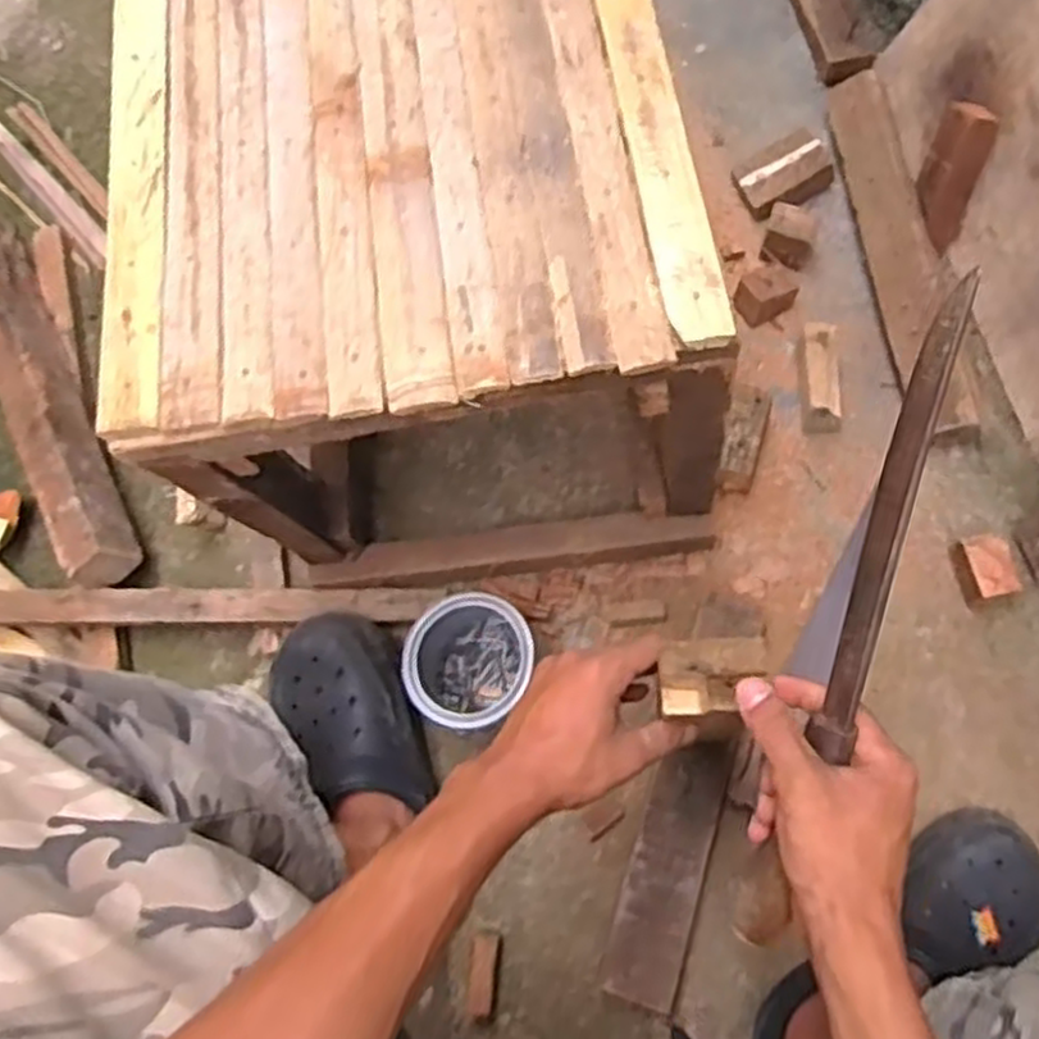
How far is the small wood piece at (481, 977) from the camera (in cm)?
75.8
